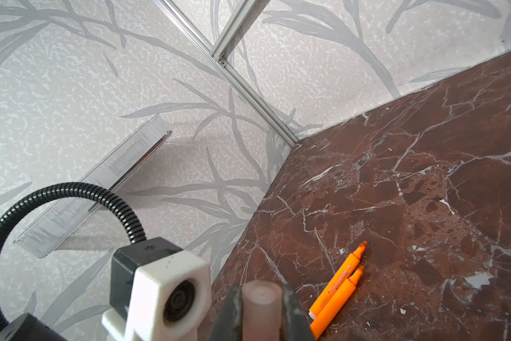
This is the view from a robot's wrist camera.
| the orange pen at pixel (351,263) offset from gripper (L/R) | 13.4 cm right. |
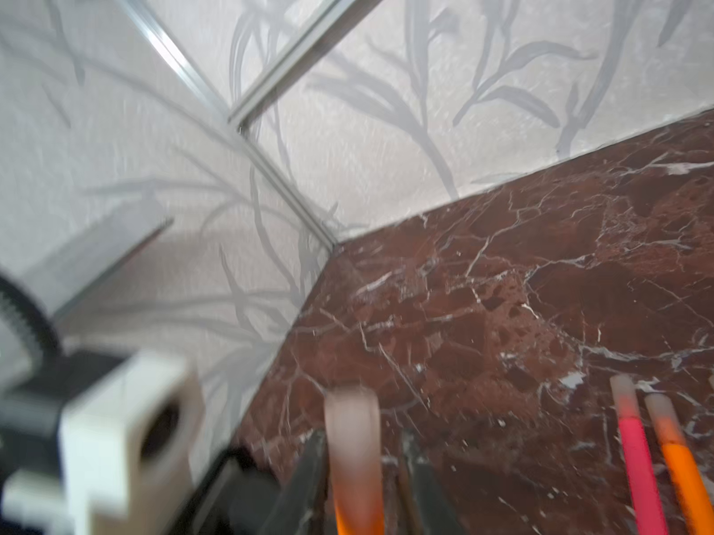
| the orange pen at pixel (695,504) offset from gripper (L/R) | 21.8 cm right. |
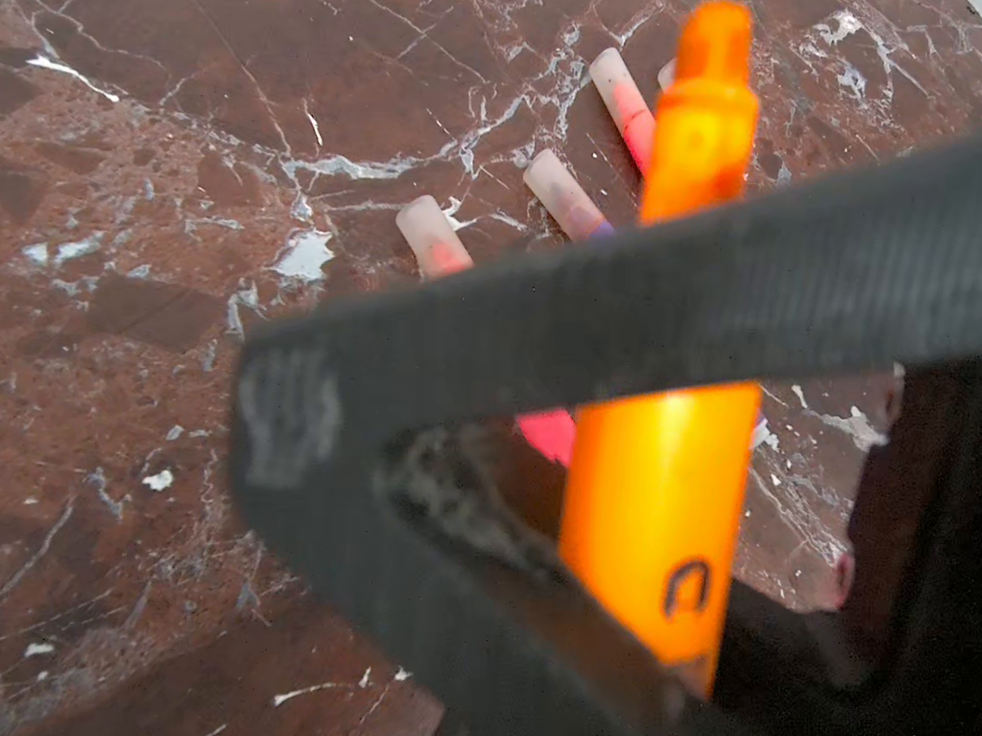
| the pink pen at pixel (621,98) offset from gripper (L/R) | 3.5 cm right. |
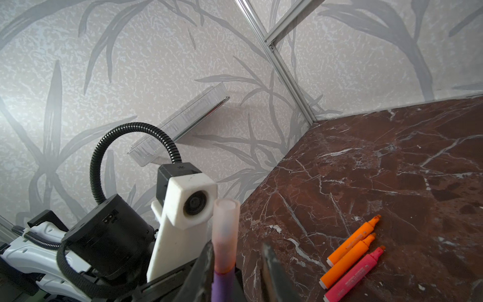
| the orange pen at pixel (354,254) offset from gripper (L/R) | 20.1 cm right. |
